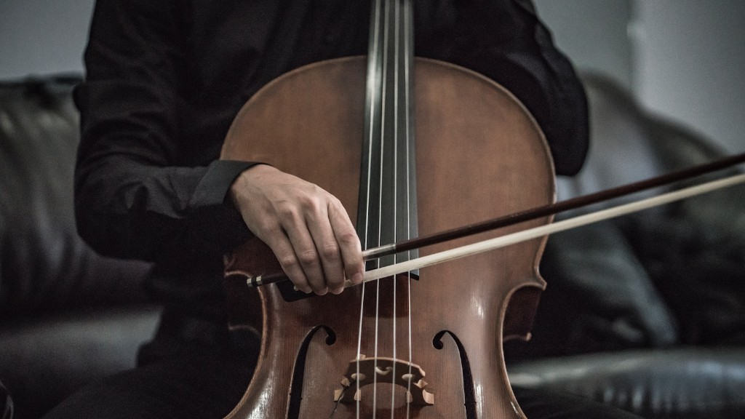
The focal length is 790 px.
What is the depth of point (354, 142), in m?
0.979
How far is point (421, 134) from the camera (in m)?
1.010
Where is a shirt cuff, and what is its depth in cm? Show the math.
Position in the image: (219, 206)
Endpoints: (220, 160), (220, 249)
Size in the image = 249 - 160 = 89 px
Real size: about 10.0 cm
Depth = focal length * real size / size in the image = 790 * 10.0 / 89 = 88.8 cm
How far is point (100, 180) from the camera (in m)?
0.989
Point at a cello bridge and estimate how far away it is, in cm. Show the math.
Position in the image: (384, 375)
Endpoints: (344, 377), (426, 382)
Size in the image = sqrt((426 - 344)^2 + (382 - 377)^2) = 82 px
Real size: about 7.5 cm
Depth = focal length * real size / size in the image = 790 * 7.5 / 82 = 72.3 cm
